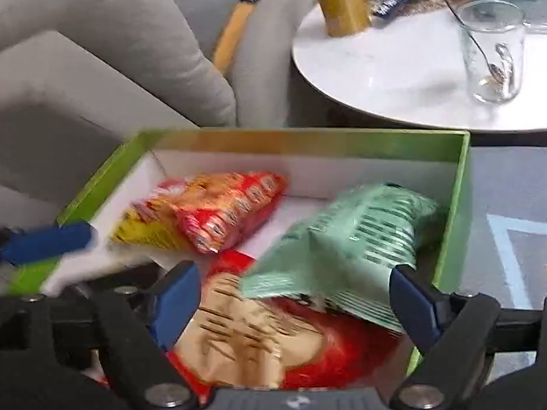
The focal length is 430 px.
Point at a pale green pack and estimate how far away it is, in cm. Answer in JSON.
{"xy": [340, 256], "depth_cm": 19.0}
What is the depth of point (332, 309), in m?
0.208
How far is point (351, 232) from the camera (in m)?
0.193
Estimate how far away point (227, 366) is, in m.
0.184
